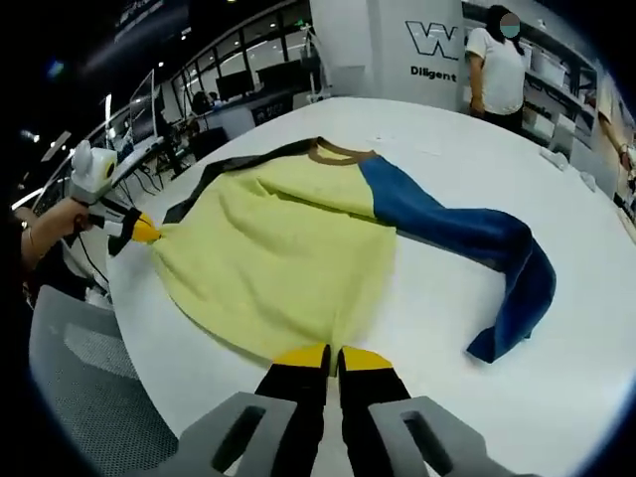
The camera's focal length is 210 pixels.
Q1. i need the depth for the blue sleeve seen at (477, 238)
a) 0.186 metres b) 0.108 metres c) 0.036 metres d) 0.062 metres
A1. a) 0.186 metres

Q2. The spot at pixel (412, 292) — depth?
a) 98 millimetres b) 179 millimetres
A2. b) 179 millimetres

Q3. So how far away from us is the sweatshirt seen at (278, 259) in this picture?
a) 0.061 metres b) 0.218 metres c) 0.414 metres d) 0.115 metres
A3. b) 0.218 metres

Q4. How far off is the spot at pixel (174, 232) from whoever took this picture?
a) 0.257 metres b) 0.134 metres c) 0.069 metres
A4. a) 0.257 metres

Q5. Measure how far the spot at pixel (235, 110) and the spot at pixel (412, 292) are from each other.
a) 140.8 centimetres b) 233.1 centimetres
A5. b) 233.1 centimetres

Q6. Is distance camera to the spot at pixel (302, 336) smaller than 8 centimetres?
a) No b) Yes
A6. a) No

